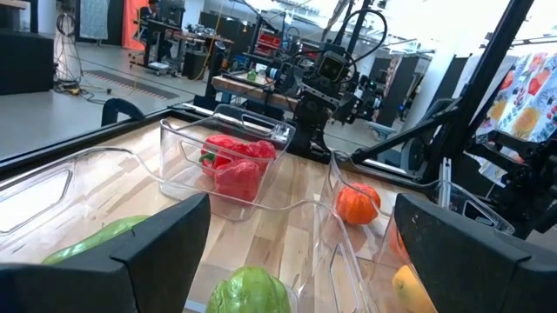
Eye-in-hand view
Q1. Are my fingertips within 40 centimetres of the red pepper seen at x=237, y=176? Reply YES or NO.
A1. YES

